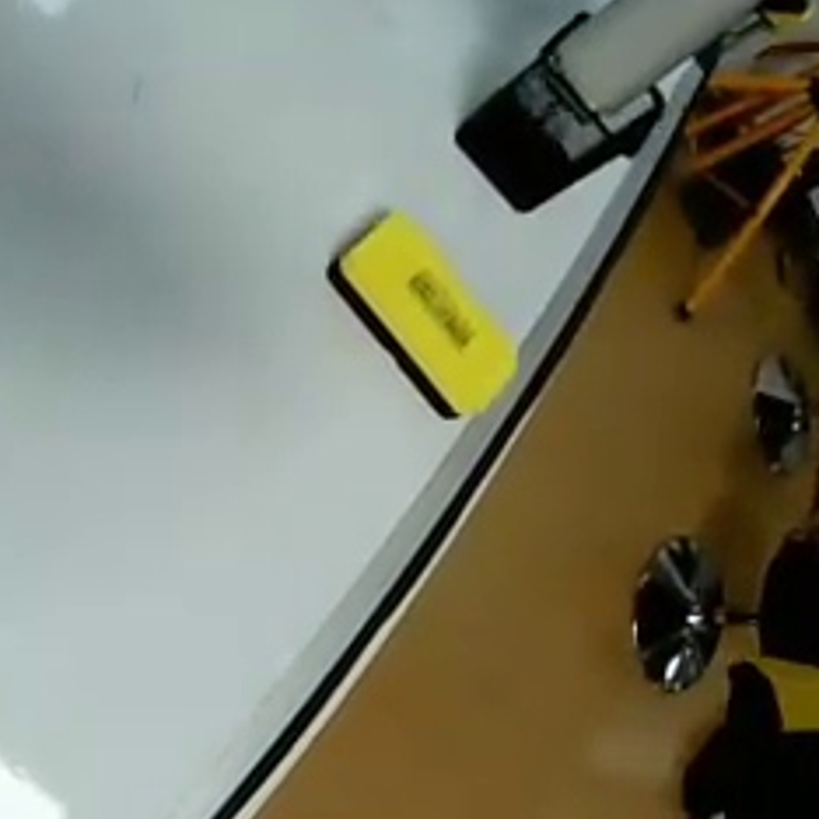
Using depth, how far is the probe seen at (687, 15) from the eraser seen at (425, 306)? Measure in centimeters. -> Roughly 20.5 centimetres in a straight line.
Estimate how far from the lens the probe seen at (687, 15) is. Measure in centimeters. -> It's 30.2 centimetres away.
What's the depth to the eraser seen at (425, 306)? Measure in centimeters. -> Estimated at 38.1 centimetres.
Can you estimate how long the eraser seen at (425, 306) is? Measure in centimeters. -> Roughly 11.3 centimetres at its longest.
